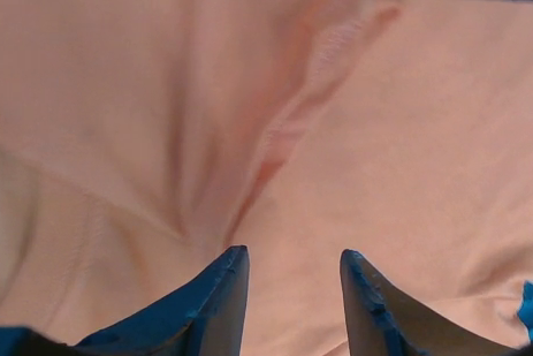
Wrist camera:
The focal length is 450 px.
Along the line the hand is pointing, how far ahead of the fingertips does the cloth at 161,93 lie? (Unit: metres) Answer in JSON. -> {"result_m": 0.06}
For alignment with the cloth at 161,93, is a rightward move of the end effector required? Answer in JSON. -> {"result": false}
